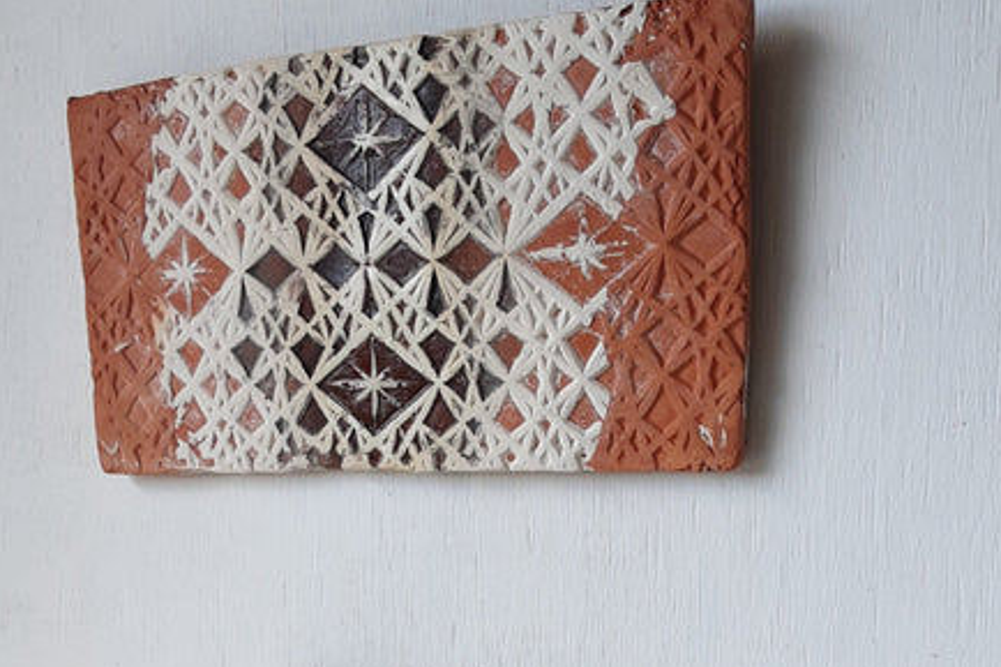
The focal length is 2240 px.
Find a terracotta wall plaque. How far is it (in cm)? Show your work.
Location: (430, 250)
Opposite edges: (88, 296), (748, 208)
Size in pixels = √((748 - 88)² + (296 - 208)²) = 666 px
Actual size ≈ 20.2 cm
Depth = focal length · actual size / size in pixels = 2240 · 20.2 / 666 = 67.9 cm
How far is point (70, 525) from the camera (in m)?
0.787
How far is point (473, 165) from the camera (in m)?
0.672
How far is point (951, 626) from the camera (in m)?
0.634
